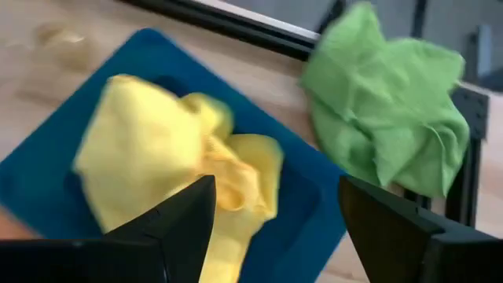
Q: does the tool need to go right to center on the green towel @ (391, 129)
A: yes
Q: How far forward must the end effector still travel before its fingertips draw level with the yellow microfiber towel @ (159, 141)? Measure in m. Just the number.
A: 0.075
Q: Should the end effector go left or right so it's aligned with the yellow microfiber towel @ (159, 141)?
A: left
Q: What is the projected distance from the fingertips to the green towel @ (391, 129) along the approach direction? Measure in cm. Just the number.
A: 17.7
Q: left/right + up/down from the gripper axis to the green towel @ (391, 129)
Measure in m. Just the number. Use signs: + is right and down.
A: 0.141, 0.030
